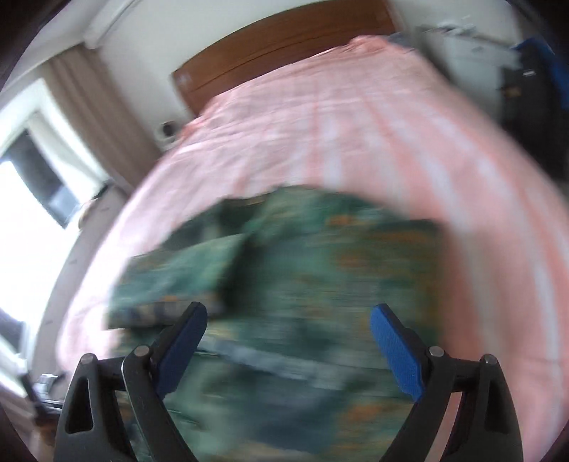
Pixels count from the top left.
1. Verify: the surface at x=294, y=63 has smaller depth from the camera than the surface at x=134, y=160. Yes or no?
Yes
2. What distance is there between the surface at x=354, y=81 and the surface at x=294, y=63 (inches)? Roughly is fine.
Estimated: 22 inches.
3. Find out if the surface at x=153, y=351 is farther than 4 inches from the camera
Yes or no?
No
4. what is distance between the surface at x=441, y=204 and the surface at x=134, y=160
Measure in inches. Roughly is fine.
Best guess: 98 inches.
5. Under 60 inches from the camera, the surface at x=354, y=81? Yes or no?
Yes
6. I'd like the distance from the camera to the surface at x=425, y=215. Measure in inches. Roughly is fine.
Roughly 11 inches.
